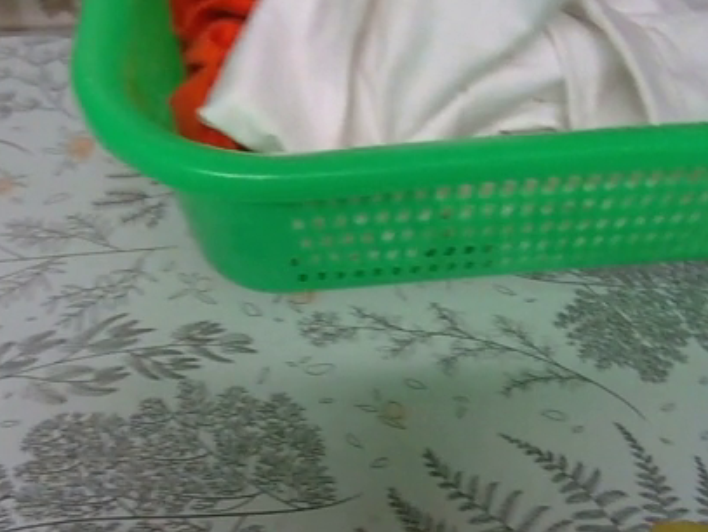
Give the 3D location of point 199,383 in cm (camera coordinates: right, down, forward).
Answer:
(-5.8, 4.4, 24.6)

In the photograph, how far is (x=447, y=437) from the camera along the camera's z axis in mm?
242

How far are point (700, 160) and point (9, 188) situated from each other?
0.918 feet

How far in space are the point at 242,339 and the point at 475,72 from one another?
13.0 centimetres

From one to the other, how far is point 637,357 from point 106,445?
8.01 inches

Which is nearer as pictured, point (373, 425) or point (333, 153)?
point (333, 153)

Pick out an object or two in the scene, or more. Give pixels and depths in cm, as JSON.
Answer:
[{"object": "green basket", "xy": [482, 216], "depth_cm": 23.8}, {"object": "white t-shirt", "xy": [430, 7], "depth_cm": 23.2}, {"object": "red-orange t-shirt", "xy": [213, 7], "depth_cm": 28.1}]

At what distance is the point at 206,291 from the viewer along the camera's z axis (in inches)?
10.87

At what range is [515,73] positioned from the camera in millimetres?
251

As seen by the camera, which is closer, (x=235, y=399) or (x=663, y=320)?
(x=235, y=399)

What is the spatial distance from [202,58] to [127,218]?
0.080 m

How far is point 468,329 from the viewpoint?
0.275 meters

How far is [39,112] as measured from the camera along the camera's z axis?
0.345 metres

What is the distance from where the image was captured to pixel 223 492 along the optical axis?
0.220 metres

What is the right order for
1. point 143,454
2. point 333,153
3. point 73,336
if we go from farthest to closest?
point 73,336 → point 143,454 → point 333,153

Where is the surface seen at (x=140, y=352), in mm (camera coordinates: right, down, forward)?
(-82, 33, 253)

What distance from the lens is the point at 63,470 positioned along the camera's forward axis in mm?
219

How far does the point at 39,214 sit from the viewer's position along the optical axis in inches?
11.68
